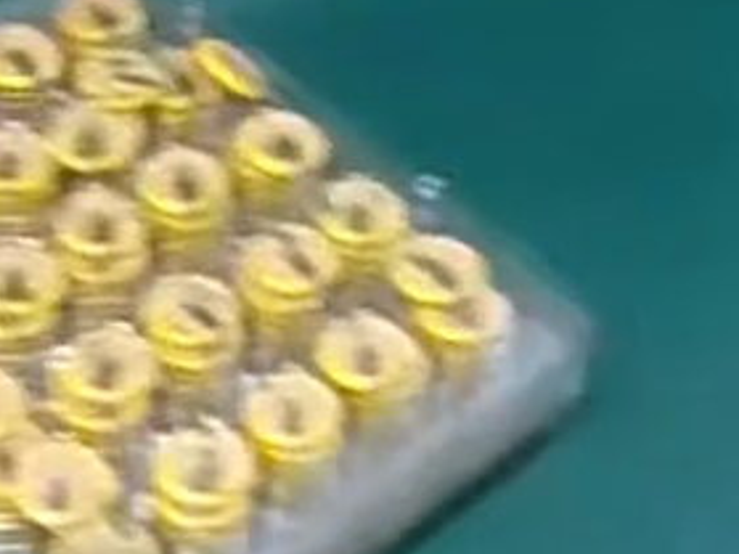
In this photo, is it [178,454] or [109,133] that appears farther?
[109,133]

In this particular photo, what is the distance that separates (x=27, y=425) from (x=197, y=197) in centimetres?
7.5

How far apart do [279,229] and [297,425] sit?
56 mm

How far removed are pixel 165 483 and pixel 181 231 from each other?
0.071 metres

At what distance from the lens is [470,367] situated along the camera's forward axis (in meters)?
0.455

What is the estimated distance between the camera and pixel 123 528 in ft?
1.346

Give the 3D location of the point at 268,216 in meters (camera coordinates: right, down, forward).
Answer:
(-0.023, -0.014, 0.471)

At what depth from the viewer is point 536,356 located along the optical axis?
1.521 feet

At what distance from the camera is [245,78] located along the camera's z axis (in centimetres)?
50.2

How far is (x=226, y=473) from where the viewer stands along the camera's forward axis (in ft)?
1.378

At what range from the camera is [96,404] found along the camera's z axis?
1.410 feet

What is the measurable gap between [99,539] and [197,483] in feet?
0.076

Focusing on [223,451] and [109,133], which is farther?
[109,133]

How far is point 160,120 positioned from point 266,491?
0.107 metres

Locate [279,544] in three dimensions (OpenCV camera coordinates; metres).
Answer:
(-0.019, 0.055, 0.432)

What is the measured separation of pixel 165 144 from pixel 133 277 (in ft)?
0.132

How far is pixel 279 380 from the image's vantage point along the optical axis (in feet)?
1.431

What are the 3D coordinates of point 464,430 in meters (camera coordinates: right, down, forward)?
(0.021, 0.034, 0.458)

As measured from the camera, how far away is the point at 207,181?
1.560 feet

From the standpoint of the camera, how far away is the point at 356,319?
1.473 ft
